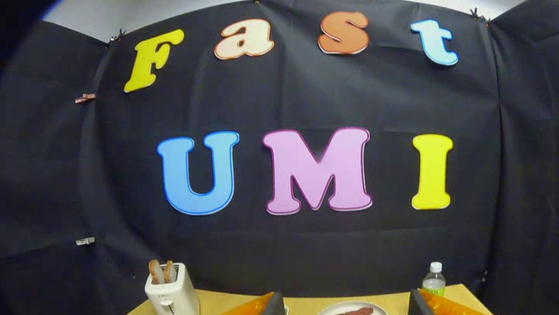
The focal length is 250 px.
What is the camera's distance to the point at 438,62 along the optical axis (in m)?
0.82

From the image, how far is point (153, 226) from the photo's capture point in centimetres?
88.7

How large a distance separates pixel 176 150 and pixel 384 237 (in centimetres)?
81.9

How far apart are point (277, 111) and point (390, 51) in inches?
20.06

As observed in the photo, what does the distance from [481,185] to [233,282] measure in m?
1.05

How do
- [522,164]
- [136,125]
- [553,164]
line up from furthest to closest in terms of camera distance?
[136,125] > [522,164] > [553,164]

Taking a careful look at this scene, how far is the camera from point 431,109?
0.80 meters

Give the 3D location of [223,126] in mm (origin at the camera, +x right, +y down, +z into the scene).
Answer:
(-198, -127, 871)

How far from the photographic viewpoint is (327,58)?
858 millimetres

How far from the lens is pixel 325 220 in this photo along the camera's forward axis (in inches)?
31.03

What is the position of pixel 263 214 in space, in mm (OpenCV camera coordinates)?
(-58, 211, 820)

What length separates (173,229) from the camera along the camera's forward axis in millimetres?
872

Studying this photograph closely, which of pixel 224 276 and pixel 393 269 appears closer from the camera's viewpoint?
pixel 393 269

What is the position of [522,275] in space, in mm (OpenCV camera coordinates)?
(897, 493, 522)

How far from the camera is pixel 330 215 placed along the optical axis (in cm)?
78.8

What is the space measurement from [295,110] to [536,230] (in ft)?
3.37

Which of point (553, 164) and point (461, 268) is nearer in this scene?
point (553, 164)

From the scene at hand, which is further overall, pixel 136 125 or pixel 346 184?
pixel 136 125

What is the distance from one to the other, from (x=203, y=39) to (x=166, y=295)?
3.405 ft

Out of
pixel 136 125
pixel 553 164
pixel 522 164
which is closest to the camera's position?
pixel 553 164

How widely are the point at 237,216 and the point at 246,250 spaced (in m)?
0.14

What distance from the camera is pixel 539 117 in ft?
1.85

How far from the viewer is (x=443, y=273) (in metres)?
0.71
